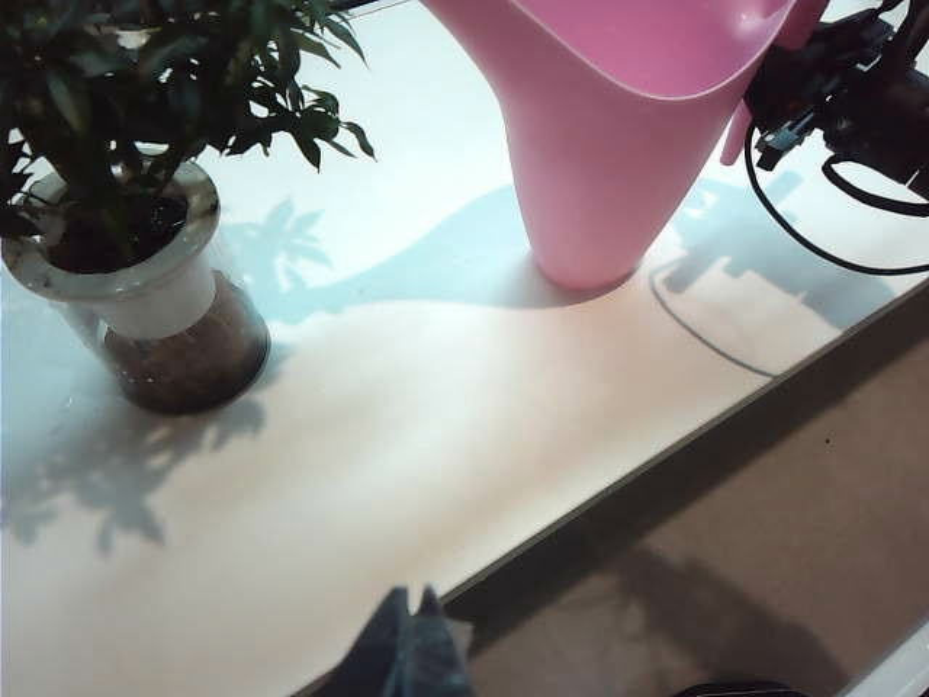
Prompt: Would the gripper still be short of the can at x=610, y=161 after advancing 50 centimeters in the direction it points? Answer yes or no.
Response: no

Prompt: Is the gripper's aim off the can at x=610, y=161 by no more than 4 centimeters? Answer yes or no.
Response: no

Prompt: how much do we shift the wrist sideways to center the fingers on the plant at x=147, y=278
In cm, please. Number only. Positive means right.
Response: -16.0

